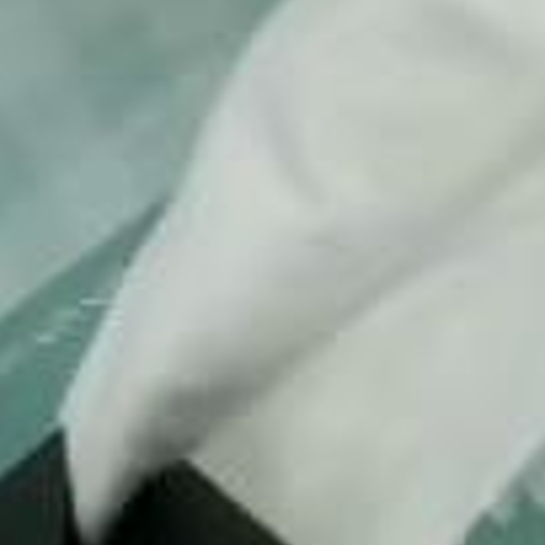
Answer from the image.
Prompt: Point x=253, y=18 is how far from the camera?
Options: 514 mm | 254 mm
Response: 514 mm

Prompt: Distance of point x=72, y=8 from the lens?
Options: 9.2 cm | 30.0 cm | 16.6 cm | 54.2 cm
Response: 54.2 cm

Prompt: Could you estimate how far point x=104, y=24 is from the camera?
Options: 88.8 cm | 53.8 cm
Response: 53.8 cm

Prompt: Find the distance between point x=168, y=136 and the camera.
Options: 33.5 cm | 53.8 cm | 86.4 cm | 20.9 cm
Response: 53.8 cm

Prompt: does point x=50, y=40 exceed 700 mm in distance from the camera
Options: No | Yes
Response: No

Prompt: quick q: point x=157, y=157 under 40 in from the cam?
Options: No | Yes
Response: Yes

